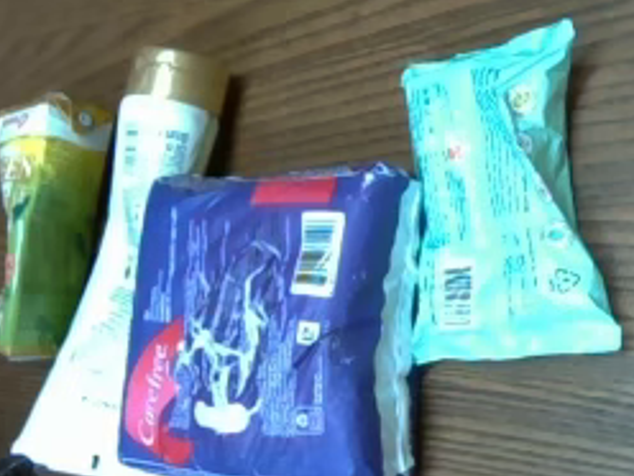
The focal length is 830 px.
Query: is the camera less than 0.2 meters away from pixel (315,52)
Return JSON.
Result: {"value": false}
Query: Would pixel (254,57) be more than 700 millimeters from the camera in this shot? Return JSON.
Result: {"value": false}
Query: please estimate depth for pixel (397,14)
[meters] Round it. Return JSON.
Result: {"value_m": 0.39}
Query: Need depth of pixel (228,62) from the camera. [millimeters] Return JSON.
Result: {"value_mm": 448}
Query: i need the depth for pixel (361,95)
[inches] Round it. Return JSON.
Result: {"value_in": 16}
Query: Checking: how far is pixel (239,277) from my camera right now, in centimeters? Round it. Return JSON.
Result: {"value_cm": 34}
